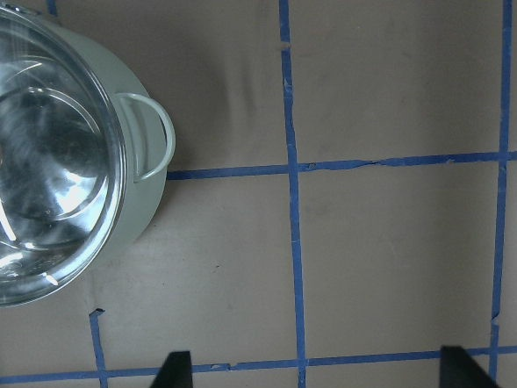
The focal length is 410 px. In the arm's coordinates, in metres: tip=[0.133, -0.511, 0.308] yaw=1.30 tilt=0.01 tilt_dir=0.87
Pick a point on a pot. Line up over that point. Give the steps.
Pot: pixel (89, 142)
Where the gripper would land: (290, 229)
Gap right in the image ≈ -0.201 m
Gap up in the image ≈ 0.100 m
Image right, in the arm's axes = (cos(yaw), sin(yaw)) = (cos(1.30), sin(1.30)) = (0.267, 0.964)
Image up, in the arm's axes = (-sin(yaw), cos(yaw)) = (-0.964, 0.267)
Move = gap right · image right + gap up · image up = -0.201 · (0.267, 0.964) + 0.100 · (-0.964, 0.267) = (-0.150, -0.167) m
New position = tip + move = (0.133, -0.511) + (-0.150, -0.167) = (-0.017, -0.678) m
Distance to move = √((-0.150)² + (-0.167)²) = 0.224 m
Lined up before the move (within 0.02 m)? 0.224 ≥ 0.02, so no
